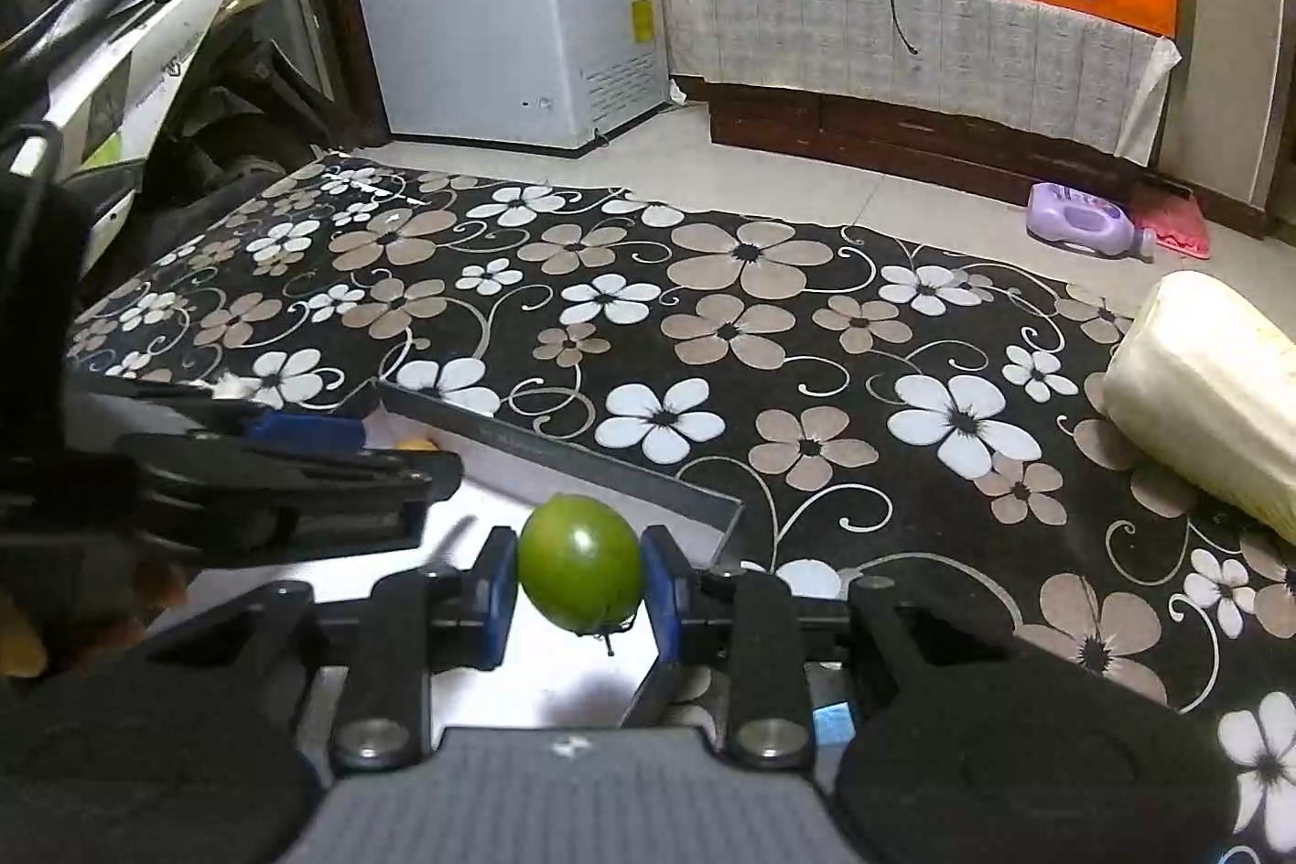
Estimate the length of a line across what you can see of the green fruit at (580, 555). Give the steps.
Physical size ~ 2.8 cm
Edge pixels: (580, 496), (580, 633)
Size in pixels = 633 - 496 = 137 px
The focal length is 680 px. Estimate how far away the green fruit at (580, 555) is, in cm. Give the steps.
Depth = focal length * physical size / size in pixels = 680 * 2.8 / 137 = 13.9 cm
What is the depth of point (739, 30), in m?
1.545
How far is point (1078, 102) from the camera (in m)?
1.110
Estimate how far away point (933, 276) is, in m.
0.373
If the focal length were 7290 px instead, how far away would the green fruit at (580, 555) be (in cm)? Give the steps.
Depth = focal length * physical size / size in pixels = 7290 * 2.8 / 137 = 149.0 cm
